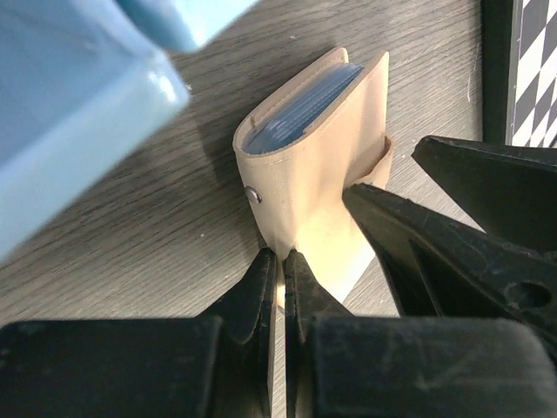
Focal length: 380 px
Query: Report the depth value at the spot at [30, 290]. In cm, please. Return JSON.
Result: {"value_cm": 10.4}
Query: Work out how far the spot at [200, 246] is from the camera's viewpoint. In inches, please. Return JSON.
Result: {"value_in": 5.5}
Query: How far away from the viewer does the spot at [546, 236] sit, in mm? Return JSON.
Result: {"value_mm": 141}
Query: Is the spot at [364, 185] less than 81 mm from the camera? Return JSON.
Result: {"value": false}
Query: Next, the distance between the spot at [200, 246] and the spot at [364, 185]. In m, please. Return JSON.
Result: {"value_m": 0.067}
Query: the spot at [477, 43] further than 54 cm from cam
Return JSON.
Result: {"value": false}
